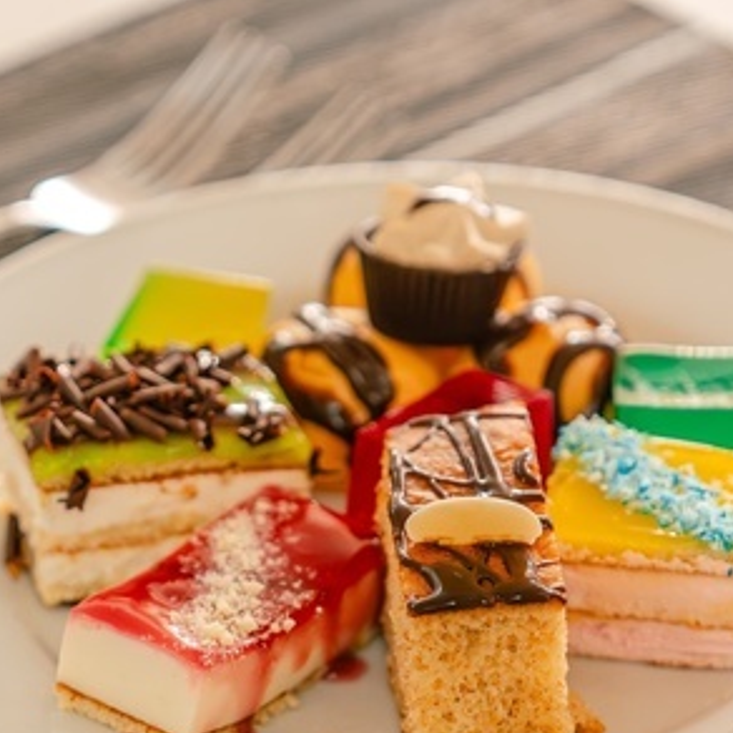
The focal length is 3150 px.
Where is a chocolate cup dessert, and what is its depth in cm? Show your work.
Position in the image: (430, 294)
Edge pixels: (365, 282), (495, 307)
Apparent size = sqrt((495 - 365)^2 + (307 - 282)^2) = 132 px
Real size: about 3.1 cm
Depth = focal length * real size / apparent size = 3150 * 3.1 / 132 = 74.0 cm
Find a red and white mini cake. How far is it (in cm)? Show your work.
Position in the image: (222, 626)
Edge pixels: (69, 709), (372, 543)
Apparent size = sqrt((372 - 69)^2 + (709 - 543)^2) = 345 px
Real size: about 7.1 cm
Depth = focal length * real size / apparent size = 3150 * 7.1 / 345 = 64.8 cm
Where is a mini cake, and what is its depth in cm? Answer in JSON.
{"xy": [475, 601], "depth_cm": 63.0}
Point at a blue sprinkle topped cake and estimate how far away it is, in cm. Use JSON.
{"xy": [674, 545], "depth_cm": 67.1}
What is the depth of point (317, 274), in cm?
79.3
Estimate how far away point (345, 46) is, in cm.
91.5
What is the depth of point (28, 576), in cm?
70.0
